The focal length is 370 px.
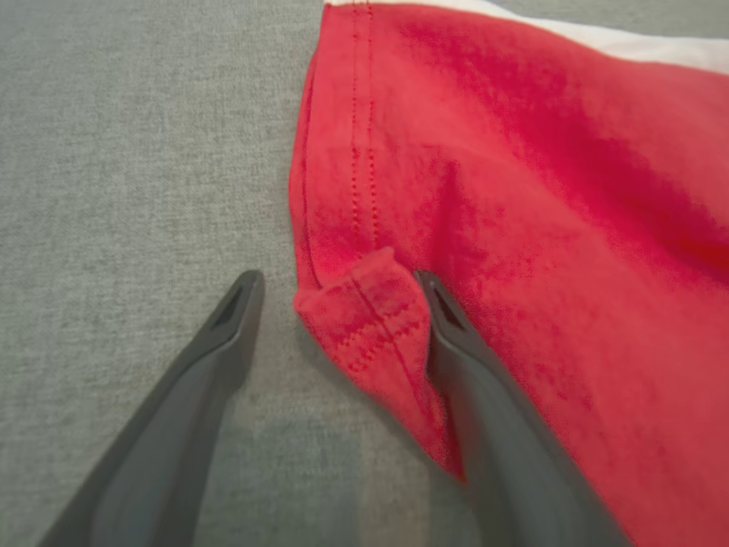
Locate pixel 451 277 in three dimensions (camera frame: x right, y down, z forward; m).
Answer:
(0.022, 0.001, 0.099)

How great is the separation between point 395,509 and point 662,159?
0.363 ft

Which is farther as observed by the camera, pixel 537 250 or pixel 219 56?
pixel 219 56

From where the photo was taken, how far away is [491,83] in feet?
0.39

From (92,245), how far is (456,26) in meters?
0.13

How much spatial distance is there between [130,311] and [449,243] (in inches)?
3.33

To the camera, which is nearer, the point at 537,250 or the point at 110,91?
the point at 537,250

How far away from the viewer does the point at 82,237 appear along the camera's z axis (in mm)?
95

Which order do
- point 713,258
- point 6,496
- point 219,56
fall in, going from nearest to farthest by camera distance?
point 6,496
point 713,258
point 219,56

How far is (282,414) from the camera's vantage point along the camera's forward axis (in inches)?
3.32

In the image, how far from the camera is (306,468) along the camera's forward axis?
0.265 feet

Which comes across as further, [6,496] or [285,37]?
[285,37]

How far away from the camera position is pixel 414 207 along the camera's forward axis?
104 millimetres

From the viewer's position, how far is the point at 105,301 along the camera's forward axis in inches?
3.51

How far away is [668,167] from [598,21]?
4.90 inches

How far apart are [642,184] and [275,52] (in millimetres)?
131

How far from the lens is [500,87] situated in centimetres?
11.9

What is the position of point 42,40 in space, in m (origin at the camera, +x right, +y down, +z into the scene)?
(-0.132, -0.096, 0.132)

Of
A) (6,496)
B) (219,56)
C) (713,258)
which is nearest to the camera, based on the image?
(6,496)

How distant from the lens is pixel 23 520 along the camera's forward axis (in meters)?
0.07

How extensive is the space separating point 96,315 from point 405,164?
9.2 cm

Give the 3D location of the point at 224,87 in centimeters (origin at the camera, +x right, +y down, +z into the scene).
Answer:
(-5.1, -6.8, 12.7)

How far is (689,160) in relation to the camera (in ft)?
0.33
